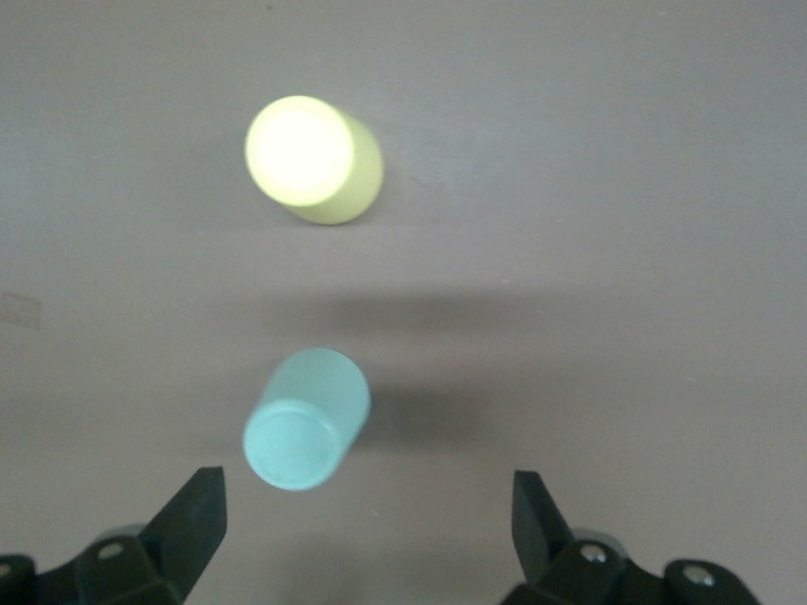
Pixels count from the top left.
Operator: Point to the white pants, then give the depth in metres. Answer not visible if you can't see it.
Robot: not visible
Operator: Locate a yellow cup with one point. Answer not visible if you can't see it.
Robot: 309,158
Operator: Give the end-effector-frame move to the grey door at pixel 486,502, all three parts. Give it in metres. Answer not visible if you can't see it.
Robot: not visible
